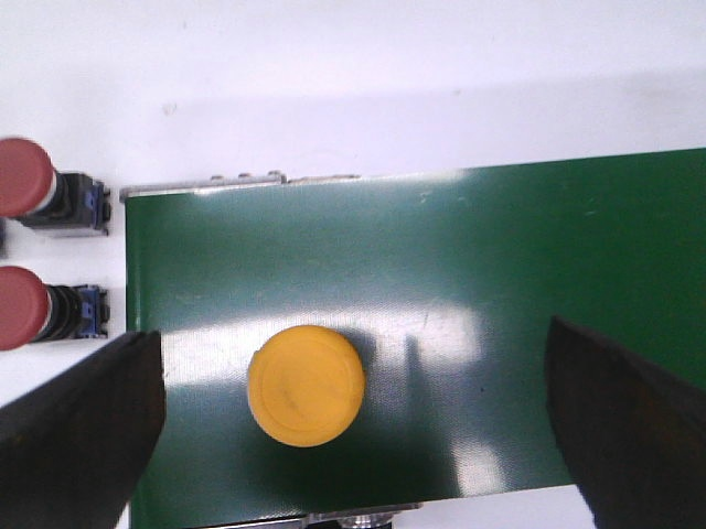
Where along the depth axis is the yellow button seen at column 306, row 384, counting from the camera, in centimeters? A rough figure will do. 18 cm
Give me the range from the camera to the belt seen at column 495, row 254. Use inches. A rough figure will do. 10 in
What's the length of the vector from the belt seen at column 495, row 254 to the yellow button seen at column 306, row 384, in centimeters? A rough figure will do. 12 cm
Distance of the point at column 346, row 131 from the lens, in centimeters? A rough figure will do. 34 cm
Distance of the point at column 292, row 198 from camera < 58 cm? Yes
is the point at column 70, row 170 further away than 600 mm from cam No
